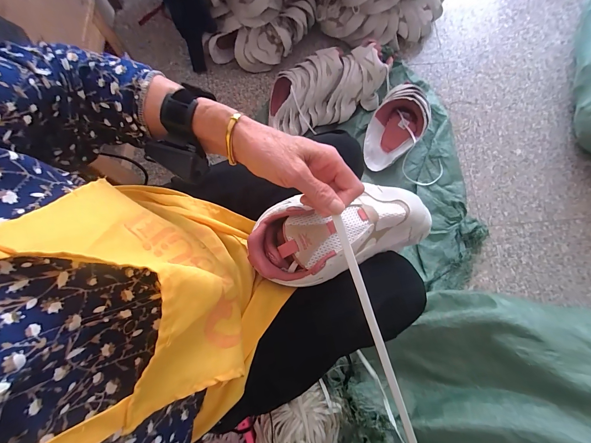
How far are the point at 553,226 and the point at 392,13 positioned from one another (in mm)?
872

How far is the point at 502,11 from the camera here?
109.9cm

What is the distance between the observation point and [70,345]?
0.580 feet

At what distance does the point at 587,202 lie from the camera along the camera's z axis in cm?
88.5

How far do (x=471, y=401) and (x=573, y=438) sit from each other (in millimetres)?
157

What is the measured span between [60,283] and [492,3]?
1.67 m

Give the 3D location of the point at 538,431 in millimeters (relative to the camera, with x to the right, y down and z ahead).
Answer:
(470, 405, 520)

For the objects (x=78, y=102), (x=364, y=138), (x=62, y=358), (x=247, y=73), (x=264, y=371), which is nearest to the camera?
(x=62, y=358)

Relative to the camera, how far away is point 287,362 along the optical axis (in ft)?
1.18

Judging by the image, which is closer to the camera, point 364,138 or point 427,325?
point 427,325

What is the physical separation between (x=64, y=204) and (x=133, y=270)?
0.253 ft

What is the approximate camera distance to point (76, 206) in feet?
0.76

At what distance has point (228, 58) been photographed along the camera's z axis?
957mm

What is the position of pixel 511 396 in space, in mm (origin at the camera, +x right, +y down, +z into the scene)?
(462, 374, 575)

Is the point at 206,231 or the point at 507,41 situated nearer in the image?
the point at 206,231

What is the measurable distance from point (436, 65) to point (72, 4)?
1099mm

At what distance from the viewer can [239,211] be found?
1.276 feet

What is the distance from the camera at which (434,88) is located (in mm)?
984

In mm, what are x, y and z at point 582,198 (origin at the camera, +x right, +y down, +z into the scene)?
(948, -74, 888)

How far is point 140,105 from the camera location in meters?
0.27

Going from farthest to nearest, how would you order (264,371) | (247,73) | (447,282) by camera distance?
(247,73) > (447,282) > (264,371)

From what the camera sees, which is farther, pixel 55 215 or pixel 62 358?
pixel 55 215

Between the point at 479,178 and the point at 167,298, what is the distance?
1028 mm
